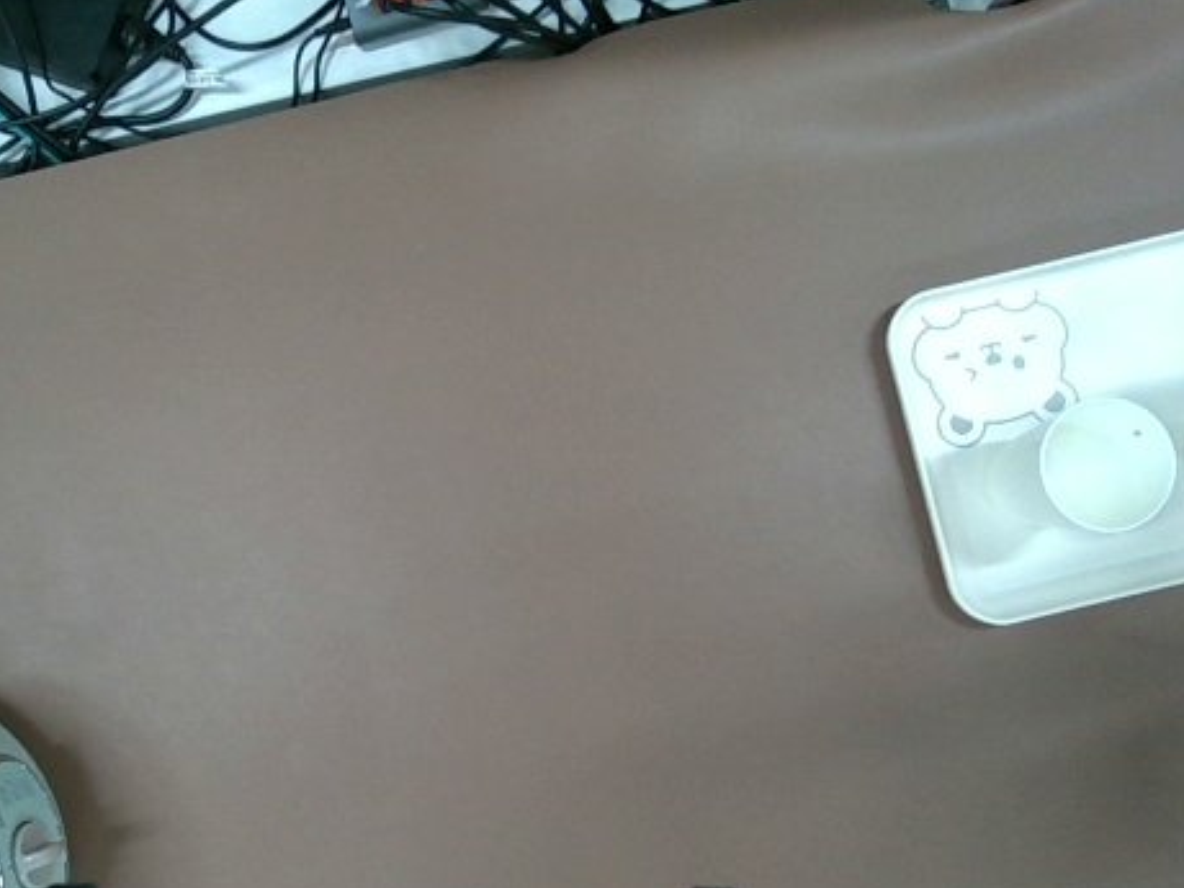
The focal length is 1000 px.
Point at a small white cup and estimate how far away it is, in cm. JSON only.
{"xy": [1097, 469], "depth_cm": 56.5}
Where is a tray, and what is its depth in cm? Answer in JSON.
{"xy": [1159, 323], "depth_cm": 64.7}
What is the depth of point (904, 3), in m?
0.664
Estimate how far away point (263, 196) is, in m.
0.671
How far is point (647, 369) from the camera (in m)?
0.658
